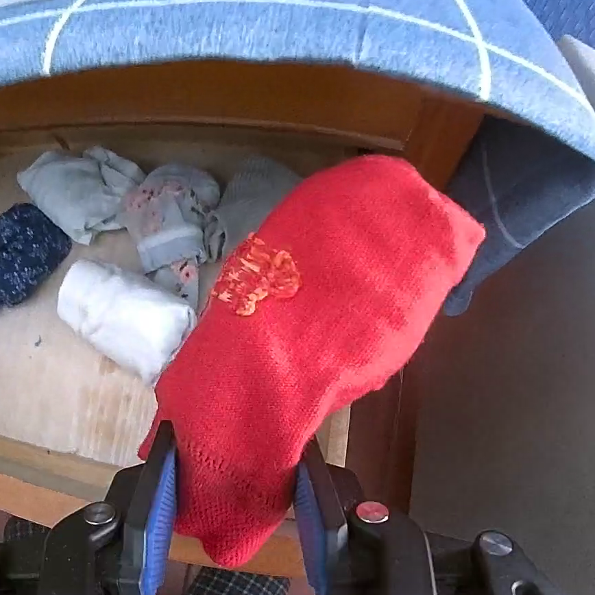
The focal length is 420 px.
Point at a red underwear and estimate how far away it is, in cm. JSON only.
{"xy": [320, 312], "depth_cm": 11.0}
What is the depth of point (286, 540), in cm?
13.0
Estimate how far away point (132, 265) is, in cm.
31.9
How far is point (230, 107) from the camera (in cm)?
17.2
